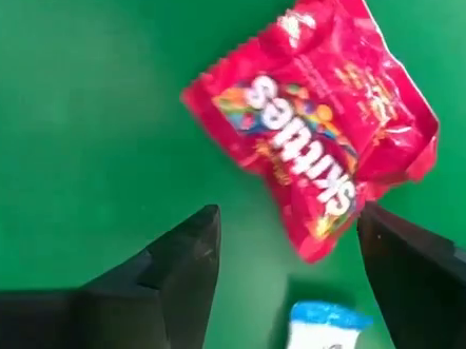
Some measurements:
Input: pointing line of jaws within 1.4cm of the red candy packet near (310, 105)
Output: no
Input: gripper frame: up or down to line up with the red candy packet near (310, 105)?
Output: up
